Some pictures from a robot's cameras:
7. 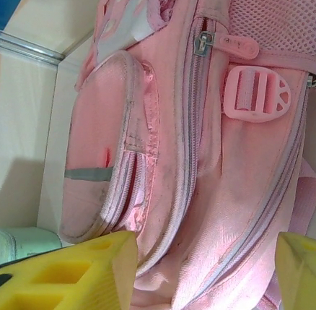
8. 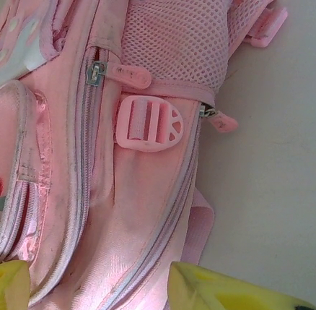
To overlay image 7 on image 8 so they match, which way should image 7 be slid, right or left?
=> left
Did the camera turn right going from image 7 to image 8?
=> yes
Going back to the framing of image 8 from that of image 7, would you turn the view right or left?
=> right
